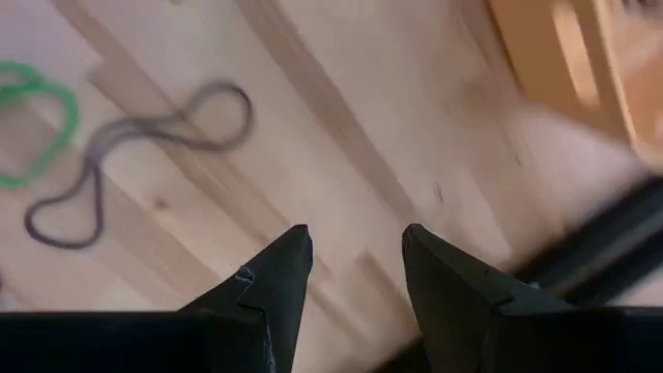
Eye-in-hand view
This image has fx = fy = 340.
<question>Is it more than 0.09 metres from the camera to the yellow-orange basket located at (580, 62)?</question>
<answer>Yep.</answer>
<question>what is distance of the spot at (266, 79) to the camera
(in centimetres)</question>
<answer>18.6 centimetres.</answer>
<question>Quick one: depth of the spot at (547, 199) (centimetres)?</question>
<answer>24.5 centimetres.</answer>
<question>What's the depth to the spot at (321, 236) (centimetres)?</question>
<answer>22.3 centimetres.</answer>
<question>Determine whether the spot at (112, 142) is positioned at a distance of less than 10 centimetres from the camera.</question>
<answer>Nope.</answer>
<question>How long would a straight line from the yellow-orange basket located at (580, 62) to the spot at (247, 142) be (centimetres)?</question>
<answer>16.8 centimetres.</answer>
